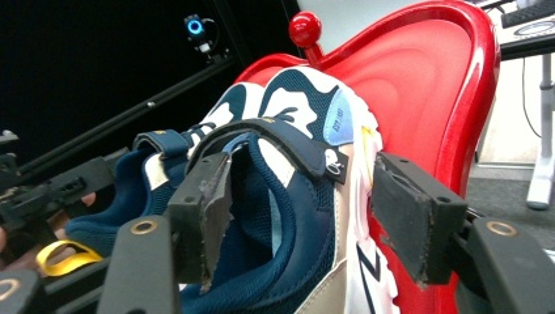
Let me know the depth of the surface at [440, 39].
Roughly 0.205m.
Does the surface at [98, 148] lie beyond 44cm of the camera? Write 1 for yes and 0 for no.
1
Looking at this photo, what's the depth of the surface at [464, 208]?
0.070m, roughly.
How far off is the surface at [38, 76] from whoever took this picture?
Approximately 0.909m.
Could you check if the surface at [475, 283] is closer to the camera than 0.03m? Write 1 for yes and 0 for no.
0
